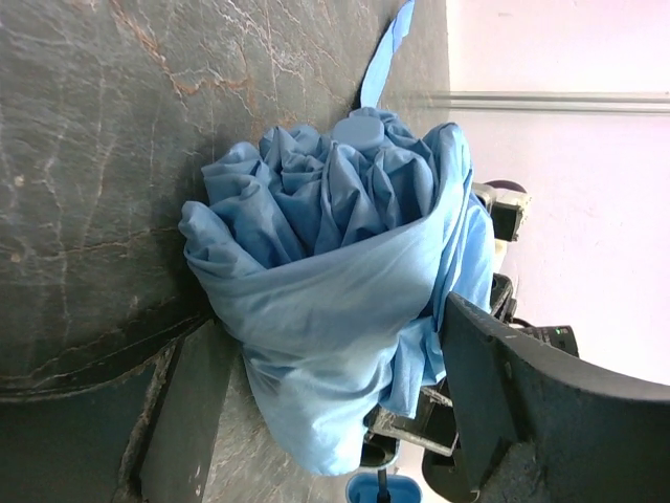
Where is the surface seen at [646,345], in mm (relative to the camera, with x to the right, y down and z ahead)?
(500, 152, 665)

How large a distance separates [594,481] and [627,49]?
2.607 ft

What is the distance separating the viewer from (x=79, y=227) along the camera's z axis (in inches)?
3.55

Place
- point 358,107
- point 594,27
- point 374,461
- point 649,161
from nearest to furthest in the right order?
1. point 374,461
2. point 358,107
3. point 594,27
4. point 649,161

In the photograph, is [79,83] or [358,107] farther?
[358,107]

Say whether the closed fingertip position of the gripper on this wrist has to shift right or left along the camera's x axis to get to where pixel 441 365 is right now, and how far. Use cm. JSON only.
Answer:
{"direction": "right", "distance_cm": 4.0}

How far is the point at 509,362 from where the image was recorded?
8.9cm

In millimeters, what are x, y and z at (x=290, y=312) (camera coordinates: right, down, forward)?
(-13, 15, 105)

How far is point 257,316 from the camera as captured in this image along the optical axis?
0.103 metres

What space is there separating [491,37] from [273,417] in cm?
71.1

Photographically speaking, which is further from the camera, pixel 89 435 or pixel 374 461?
pixel 374 461

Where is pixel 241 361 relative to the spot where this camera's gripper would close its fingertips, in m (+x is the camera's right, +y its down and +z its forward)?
(-0.038, 0.024, 0.015)

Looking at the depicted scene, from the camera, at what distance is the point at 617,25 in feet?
1.965

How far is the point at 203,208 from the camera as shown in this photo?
0.101 meters

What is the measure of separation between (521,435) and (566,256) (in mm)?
743

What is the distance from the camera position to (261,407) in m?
0.149

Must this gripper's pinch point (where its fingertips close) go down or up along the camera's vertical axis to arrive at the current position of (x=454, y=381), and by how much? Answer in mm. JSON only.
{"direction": "down", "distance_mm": 20}

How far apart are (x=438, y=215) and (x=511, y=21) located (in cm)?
66.2

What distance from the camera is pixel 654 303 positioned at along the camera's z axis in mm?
674

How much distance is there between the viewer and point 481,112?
82.9 cm

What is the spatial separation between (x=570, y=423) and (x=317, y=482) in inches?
10.31

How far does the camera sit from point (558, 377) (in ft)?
0.244

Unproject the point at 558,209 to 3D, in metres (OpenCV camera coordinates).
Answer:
(0.398, -0.080, 0.748)

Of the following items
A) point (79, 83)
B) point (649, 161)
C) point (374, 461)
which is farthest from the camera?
point (649, 161)

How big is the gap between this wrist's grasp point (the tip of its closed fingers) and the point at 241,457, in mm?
84

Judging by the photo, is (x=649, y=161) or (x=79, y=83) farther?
(x=649, y=161)

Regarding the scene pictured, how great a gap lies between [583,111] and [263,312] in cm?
87.0
